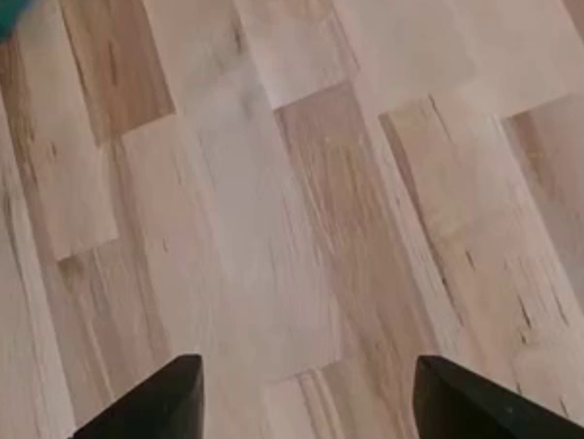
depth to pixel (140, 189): 30.4 cm.
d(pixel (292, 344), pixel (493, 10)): 17.3 cm.
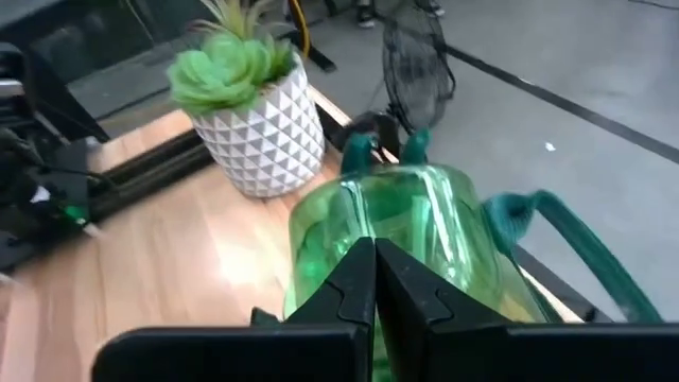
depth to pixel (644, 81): 171.4 cm.
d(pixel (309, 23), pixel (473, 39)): 147.9 cm.
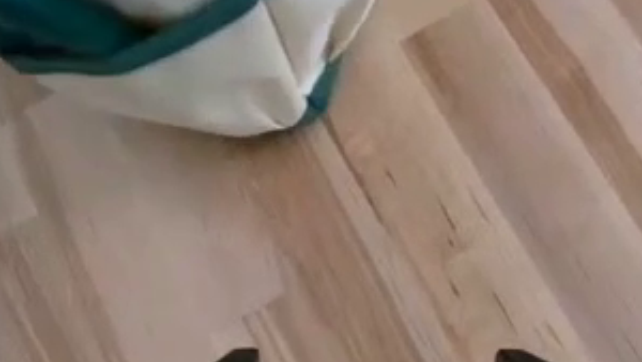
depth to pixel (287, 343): 28.8 cm.
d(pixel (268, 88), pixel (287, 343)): 10.7 cm.
